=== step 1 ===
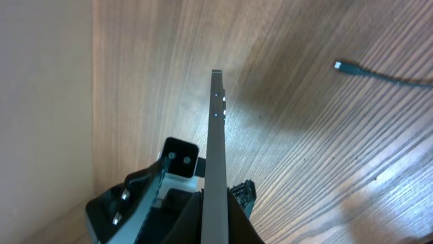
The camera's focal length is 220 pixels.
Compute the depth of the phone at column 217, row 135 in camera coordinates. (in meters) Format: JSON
{"result_m": 0.101}
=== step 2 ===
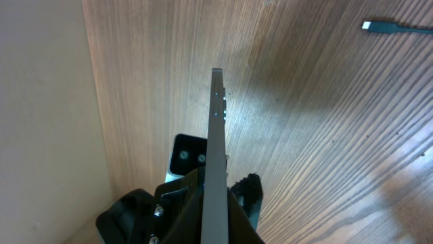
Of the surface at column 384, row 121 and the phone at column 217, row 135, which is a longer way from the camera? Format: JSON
{"result": "surface at column 384, row 121"}
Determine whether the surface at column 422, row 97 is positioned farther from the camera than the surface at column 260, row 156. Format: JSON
{"result": false}
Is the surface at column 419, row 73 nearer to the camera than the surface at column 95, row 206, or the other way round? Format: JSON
{"result": "surface at column 419, row 73"}
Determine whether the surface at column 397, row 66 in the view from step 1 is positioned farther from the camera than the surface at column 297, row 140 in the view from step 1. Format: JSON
{"result": false}
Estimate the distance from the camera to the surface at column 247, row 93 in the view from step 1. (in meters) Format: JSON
{"result_m": 0.371}
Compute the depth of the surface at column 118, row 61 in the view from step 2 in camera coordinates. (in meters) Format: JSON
{"result_m": 0.478}
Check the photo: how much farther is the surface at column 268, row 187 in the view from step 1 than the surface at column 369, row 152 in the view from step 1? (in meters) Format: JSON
{"result_m": 0.114}
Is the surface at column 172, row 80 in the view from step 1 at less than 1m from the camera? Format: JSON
{"result": true}
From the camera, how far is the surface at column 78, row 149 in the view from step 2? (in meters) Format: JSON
{"result_m": 0.615}
